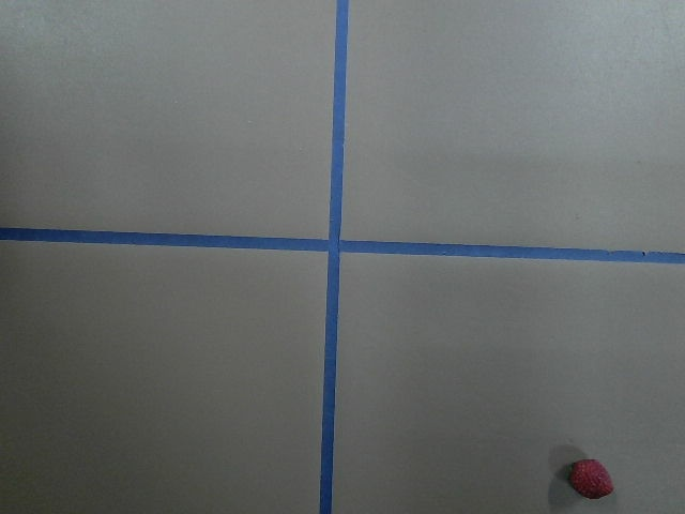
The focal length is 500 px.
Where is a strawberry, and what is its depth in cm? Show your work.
Location: (589, 477)
Edges: (574, 487), (606, 471)
Apparent size = √((606 − 574)² + (487 − 471)²) = 36 px
Actual size ≈ 2.9 cm
Distance = focal length × actual size / apparent size = 500 × 2.9 / 36 = 40.3 cm
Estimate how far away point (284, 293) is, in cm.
41.2
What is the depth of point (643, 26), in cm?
42.7
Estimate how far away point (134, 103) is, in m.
0.41
